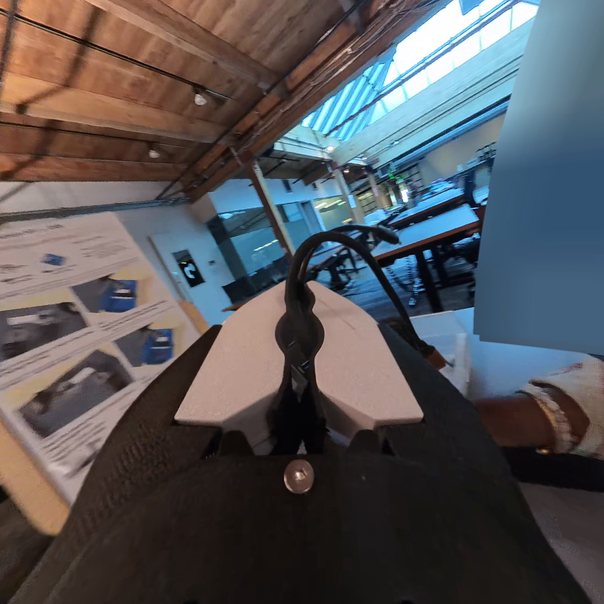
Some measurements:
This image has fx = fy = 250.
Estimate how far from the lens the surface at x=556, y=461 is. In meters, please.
0.30 m
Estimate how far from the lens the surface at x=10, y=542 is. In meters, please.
1.82 m
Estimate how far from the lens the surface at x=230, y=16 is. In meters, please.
2.61 m
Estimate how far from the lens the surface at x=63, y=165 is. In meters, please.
3.44 m
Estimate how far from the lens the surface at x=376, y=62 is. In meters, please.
3.42 m
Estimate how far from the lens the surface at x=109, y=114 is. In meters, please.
2.83 m
